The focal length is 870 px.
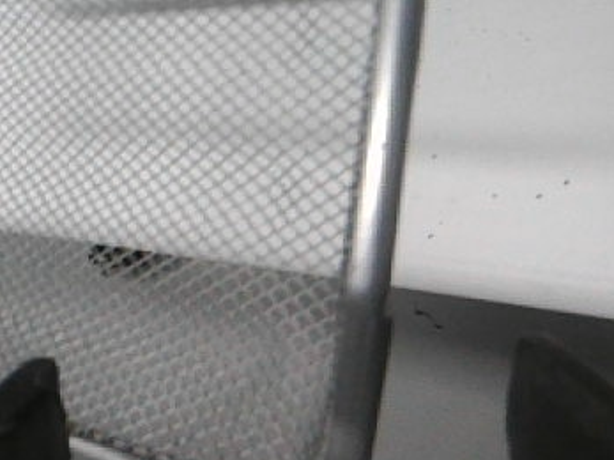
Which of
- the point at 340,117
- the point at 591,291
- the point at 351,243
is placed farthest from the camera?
the point at 340,117

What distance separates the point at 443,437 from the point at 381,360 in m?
0.936

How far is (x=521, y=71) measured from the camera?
23.6cm

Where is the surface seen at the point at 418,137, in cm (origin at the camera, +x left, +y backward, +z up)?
(-3.2, -25.1, 2.7)

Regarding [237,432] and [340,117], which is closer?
[237,432]

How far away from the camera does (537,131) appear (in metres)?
0.233

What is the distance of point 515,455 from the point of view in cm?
11.3

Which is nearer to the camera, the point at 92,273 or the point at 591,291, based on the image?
the point at 591,291

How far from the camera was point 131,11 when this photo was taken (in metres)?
0.321

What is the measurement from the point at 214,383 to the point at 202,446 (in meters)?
0.028

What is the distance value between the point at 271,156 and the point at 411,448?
83.2 cm

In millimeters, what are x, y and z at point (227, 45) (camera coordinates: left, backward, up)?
(27, -294, 63)

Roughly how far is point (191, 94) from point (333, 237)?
0.257ft

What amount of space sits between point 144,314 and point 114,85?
0.102m

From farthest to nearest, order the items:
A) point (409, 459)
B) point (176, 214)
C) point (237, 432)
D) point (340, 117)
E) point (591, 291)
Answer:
point (409, 459) > point (176, 214) > point (340, 117) > point (591, 291) > point (237, 432)

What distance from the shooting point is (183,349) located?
23.2 centimetres

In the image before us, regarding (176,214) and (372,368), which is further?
(176,214)

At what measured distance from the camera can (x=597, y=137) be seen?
224 mm

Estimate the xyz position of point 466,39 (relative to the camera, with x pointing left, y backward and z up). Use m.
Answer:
(-0.045, -0.246, 0.054)

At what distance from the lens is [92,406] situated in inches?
8.27

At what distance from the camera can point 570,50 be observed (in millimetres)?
230

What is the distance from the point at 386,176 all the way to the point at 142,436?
98 millimetres

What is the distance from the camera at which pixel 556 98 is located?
0.231m
